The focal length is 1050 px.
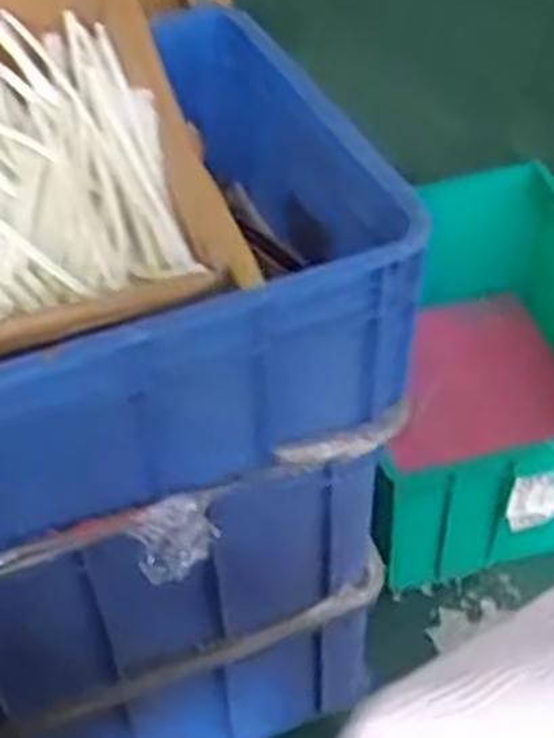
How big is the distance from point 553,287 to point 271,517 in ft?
2.866

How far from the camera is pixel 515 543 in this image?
1.315 metres

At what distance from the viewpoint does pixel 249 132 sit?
106.3 centimetres

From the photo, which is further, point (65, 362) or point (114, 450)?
point (114, 450)

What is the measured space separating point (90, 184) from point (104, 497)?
25.8 centimetres

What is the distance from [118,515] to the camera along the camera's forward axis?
0.822 m

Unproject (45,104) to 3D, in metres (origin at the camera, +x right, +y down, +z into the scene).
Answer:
(-0.195, -0.218, 0.903)

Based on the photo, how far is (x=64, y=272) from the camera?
79.3 cm

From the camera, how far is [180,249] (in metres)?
0.792

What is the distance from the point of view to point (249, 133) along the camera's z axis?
3.500ft

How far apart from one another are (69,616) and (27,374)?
300mm

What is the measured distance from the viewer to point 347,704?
1.168 m

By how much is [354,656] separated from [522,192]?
0.771 metres

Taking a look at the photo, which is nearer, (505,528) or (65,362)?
(65,362)

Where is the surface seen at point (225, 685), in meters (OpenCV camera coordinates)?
(-0.054, 0.339, 1.086)

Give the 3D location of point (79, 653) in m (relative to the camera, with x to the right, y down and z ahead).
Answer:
(-0.185, 0.265, 0.943)

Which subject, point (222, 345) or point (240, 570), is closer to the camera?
point (222, 345)

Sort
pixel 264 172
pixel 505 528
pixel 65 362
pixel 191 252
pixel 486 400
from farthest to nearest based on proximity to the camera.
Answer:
pixel 486 400 > pixel 505 528 > pixel 264 172 > pixel 191 252 > pixel 65 362

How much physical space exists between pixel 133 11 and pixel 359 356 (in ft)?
1.008

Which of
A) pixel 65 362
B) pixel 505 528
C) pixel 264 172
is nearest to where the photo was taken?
pixel 65 362

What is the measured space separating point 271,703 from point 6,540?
1.517 ft

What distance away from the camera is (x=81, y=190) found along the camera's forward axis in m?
0.869

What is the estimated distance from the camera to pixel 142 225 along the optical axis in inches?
32.62
